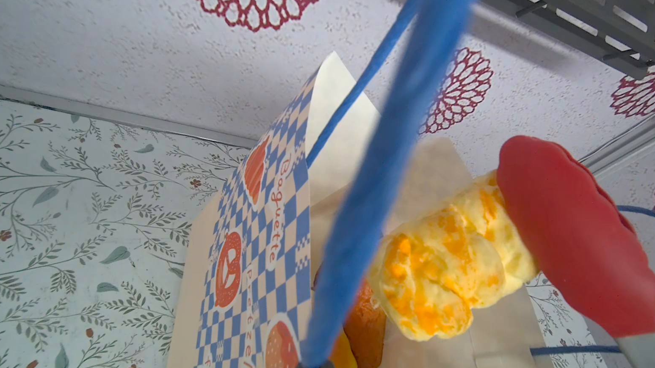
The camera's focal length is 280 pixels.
The real width of the ridged yellow roll @ 452,261 is roughly 8.7 centimetres.
Looking through the camera, the ridged yellow roll @ 452,261 is about 18.1 centimetres away.
